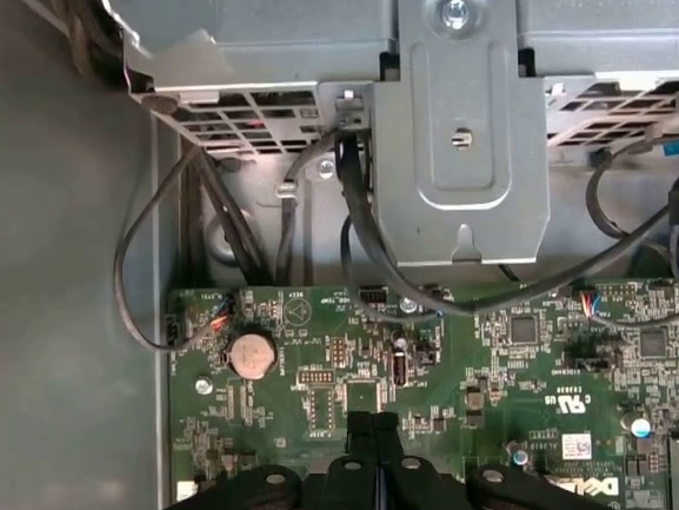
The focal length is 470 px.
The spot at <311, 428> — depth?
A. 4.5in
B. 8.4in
B

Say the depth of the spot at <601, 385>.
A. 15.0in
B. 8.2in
B

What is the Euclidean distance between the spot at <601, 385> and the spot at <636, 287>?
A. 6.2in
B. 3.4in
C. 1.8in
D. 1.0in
C

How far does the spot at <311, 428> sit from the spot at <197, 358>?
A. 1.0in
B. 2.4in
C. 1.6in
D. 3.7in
B

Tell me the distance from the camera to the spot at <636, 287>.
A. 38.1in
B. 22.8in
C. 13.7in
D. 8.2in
D

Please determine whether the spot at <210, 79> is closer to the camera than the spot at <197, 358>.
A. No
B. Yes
B

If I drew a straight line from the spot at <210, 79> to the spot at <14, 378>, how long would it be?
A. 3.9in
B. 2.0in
A

